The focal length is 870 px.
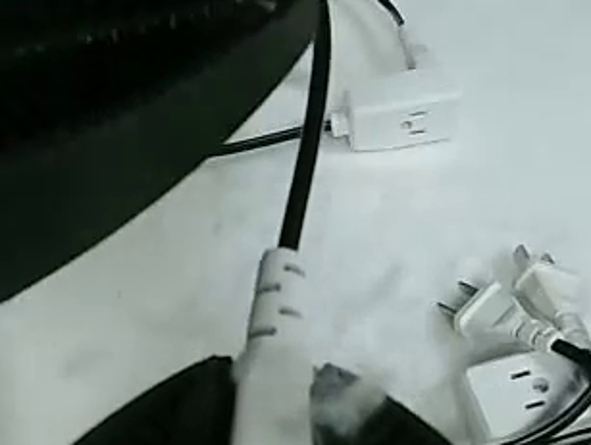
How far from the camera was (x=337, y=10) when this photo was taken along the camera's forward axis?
1.502 feet

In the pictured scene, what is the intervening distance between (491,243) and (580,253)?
0.034 meters

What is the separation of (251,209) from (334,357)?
3.25 inches

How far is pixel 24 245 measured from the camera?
0.413 feet

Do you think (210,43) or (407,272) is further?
(407,272)

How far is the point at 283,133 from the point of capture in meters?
0.403

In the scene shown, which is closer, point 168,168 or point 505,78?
point 168,168

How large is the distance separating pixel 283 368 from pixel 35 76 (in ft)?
0.178

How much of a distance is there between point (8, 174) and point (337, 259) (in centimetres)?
25.1

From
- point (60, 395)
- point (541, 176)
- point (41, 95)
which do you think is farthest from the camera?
point (541, 176)

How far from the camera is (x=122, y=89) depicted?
129mm

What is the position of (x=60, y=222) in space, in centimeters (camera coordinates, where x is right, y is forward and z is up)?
(-3.4, 12.7, 0.0)

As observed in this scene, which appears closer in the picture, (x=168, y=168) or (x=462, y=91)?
(x=168, y=168)

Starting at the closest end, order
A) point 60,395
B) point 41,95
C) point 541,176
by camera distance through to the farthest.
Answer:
point 41,95 < point 60,395 < point 541,176

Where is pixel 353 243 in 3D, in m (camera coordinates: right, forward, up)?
(0.024, 0.366, -0.009)

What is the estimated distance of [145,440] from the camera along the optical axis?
113 millimetres

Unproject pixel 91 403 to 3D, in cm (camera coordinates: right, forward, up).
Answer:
(-7.6, 32.5, -6.8)

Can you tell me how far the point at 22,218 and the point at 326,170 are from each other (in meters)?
0.275

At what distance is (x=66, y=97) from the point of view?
0.411 ft

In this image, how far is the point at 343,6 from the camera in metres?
0.459

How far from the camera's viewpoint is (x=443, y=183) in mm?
381

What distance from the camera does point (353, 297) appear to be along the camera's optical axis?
348 mm
